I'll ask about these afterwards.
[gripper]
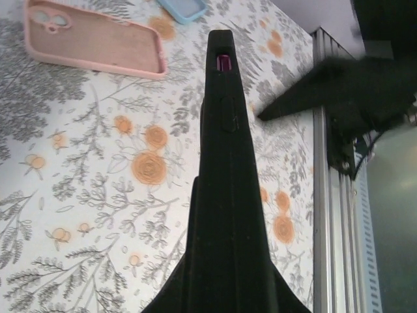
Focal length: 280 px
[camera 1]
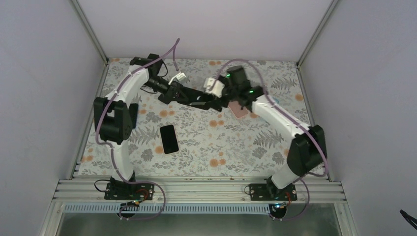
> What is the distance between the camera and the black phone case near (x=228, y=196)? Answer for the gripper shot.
I'd say 63 mm.
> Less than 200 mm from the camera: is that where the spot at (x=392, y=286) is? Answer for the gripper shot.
Nope.
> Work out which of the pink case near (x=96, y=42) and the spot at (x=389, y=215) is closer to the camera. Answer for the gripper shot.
The pink case near (x=96, y=42), by the look of it.
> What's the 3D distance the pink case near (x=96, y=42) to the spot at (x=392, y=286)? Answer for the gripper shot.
approx 583 mm
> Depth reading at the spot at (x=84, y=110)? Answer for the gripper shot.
It's about 297 mm away.
